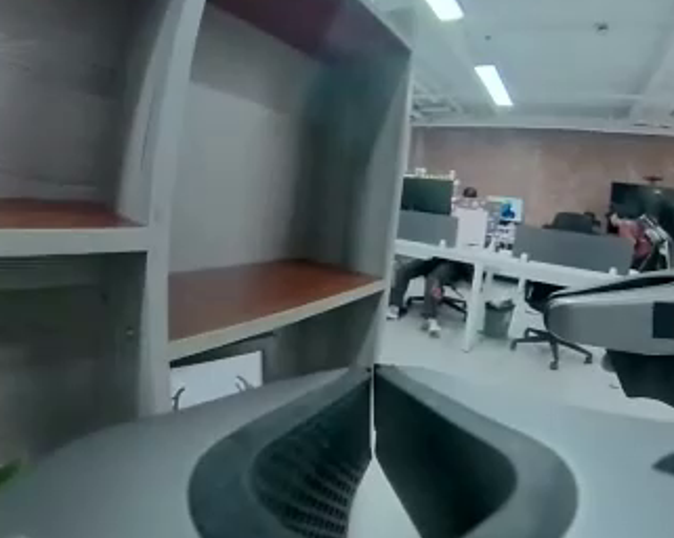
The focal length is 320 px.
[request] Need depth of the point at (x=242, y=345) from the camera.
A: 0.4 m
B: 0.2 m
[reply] A
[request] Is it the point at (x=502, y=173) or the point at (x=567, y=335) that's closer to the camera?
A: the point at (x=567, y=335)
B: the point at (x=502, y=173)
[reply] A
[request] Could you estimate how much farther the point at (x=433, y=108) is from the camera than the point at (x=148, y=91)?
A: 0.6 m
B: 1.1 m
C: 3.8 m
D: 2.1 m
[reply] C
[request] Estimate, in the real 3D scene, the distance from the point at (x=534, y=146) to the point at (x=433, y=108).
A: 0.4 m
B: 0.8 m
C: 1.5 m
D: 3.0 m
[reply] C
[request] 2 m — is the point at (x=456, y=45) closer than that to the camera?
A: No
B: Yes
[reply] A
